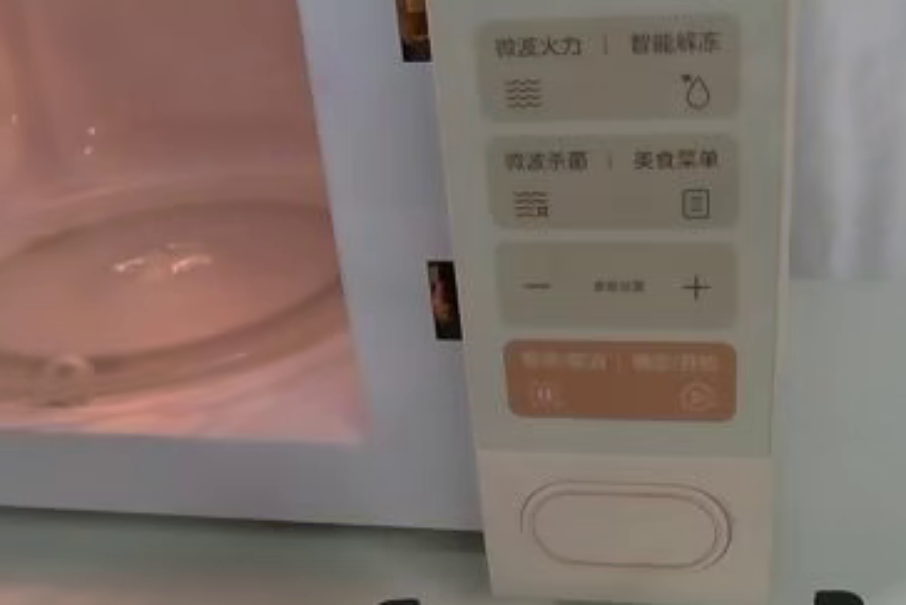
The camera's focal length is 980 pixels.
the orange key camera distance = 24.8 centimeters
